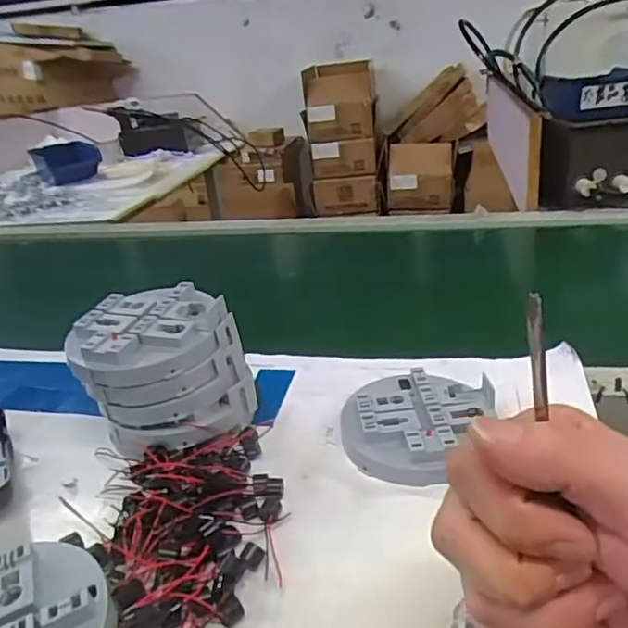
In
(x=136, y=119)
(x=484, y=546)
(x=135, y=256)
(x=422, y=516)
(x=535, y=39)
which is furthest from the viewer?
(x=136, y=119)

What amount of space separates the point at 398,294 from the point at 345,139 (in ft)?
5.066

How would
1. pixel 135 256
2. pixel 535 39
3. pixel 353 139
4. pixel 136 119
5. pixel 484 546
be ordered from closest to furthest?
pixel 484 546 < pixel 135 256 < pixel 535 39 < pixel 136 119 < pixel 353 139

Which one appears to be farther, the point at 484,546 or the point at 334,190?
the point at 334,190

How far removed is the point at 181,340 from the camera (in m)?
0.384

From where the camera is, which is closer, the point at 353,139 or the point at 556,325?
the point at 556,325

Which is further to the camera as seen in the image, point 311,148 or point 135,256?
point 311,148

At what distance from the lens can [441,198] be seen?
2.536 metres

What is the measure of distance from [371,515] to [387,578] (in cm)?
4.4

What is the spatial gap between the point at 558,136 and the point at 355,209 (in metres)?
1.749

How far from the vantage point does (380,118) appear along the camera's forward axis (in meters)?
2.656

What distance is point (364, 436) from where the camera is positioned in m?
0.391

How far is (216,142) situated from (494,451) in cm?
154.0

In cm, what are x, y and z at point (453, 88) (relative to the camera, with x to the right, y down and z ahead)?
(58.4, -94.5, 256.5)

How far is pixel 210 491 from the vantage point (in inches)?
14.17

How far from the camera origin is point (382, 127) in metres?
2.626

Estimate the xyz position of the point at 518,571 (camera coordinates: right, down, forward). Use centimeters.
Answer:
(6.6, 8.3, 19.8)

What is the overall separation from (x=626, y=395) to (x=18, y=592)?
0.404m

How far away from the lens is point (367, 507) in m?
0.361

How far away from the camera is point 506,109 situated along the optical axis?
4.588 feet

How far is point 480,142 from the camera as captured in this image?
2.389m

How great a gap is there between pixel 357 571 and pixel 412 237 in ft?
2.202

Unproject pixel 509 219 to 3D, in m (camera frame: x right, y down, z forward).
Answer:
(0.274, -0.133, 0.857)
